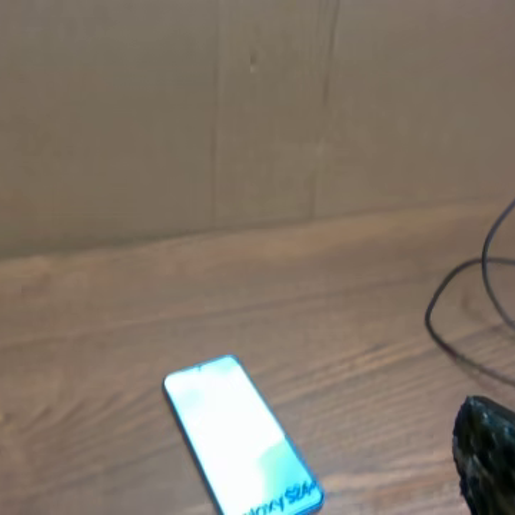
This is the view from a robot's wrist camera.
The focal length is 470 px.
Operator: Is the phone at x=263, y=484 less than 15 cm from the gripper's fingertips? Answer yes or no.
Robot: no
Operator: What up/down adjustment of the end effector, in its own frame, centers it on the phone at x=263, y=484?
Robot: down: 23.1 cm
